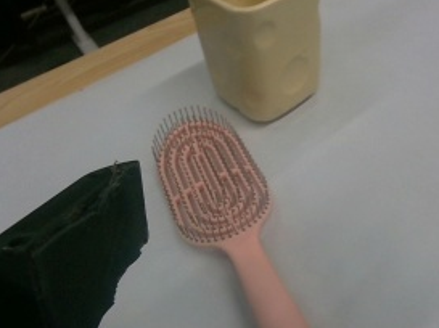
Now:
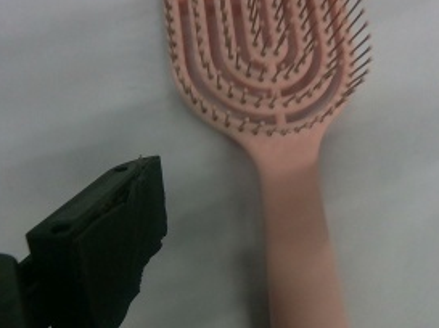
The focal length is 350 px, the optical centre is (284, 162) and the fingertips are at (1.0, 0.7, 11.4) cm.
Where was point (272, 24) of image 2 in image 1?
[221, 192]
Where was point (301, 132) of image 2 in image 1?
[246, 229]
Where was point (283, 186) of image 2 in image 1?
[244, 256]
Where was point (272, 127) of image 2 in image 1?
[231, 233]
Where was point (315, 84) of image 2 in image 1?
[250, 208]
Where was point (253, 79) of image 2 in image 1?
[217, 217]
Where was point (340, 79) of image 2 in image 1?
[262, 202]
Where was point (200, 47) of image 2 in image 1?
[189, 215]
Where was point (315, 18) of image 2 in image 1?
[242, 182]
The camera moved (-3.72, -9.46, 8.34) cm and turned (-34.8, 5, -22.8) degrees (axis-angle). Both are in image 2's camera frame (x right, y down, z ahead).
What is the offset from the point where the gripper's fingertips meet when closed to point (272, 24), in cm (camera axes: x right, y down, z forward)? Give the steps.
In image 1: (221, 192)
Lens distortion: small
Corrected for the turn = (221, 192) rotated by (34.8, -5, 22.8) degrees = (215, -77)
Parallax in y = -77 - 24 = -101 px
Pixels from centre = -77 - 162 = -239 px
Depth = (focal length × move down - pixels from centre × move ahead) / parallax = (350 × (-9.46) - (-239) × 8.34) / (-101) = (-3311 - (-1993.26)) / (-101) = -1317.74 / (-101) = 13.0 cm
Right of the camera = (x - centre x) × depth / focal length = (272 - 284) × 13.0 / 350 = -0.4 cm
Down from the camera = (y - centre y) × depth / focal length = (24 - 162) × 13.0 / 350 = -5.1 cm
From the fingertips = (right, down, depth) - fingertips = (-0.4, -5.1, 13.0) - (1.0, 0.7, 11.4) = (-1.4, -5.8, 1.6) cm
Between the fingers? no
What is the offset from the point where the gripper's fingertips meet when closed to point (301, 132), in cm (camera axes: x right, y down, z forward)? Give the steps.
In image 1: (246, 229)
Lens distortion: small
Corrected for the turn = (246, 229) rotated by (34.8, -5, 22.8) degrees = (230, -18)
Parallax in y = -18 - 132 = -150 px
Pixels from centre = -18 - 162 = -180 px
Depth = (focal length × move down - pixels from centre × move ahead) / parallax = (350 × (-9.46) - (-180) × 8.34) / (-150) = (-3311 - (-1501.2)) / (-150) = -1809.8 / (-150) = 12.1 cm
Right of the camera = (x - centre x) × depth / focal length = (301 - 284) × 12.1 / 350 = 0.6 cm
Down from the camera = (y - centre y) × depth / focal length = (132 - 162) × 12.1 / 350 = -1.0 cm
From the fingertips = (right, down, depth) - fingertips = (0.6, -1.0, 12.1) - (1.0, 0.7, 11.4) = (-0.4, -1.7, 0.7) cm
Between the fingers? maybe
